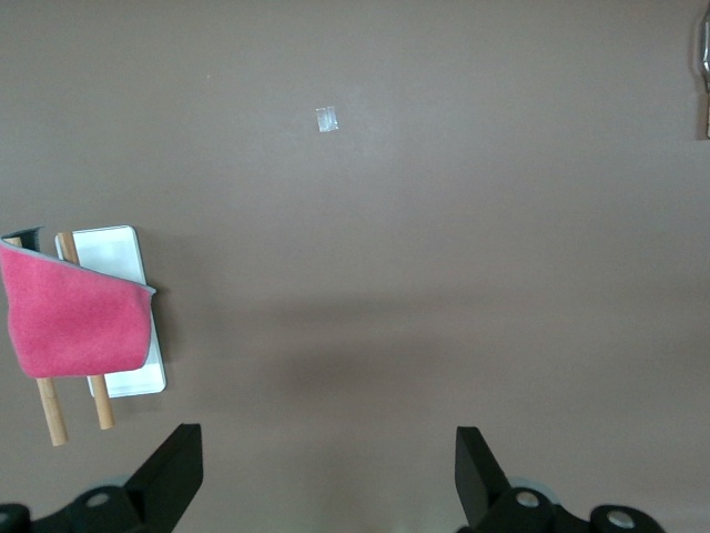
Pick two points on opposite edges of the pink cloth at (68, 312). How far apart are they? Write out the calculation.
True size ≈ 12.6 cm
Edges: (49, 376), (82, 268)
Size in the image = √((82 − 49)² + (376 − 268)²) = 113 px
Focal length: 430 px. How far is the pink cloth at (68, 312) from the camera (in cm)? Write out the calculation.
Distance = focal length × true size ÷ size in the image = 430 × 12.6 ÷ 113 = 47.9 cm
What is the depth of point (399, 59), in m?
0.551
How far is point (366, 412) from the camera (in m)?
0.634
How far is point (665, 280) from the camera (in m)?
0.605
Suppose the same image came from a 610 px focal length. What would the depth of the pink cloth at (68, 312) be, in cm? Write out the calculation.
Distance = focal length × true size ÷ size in the image = 610 × 12.6 ÷ 113 = 68.0 cm
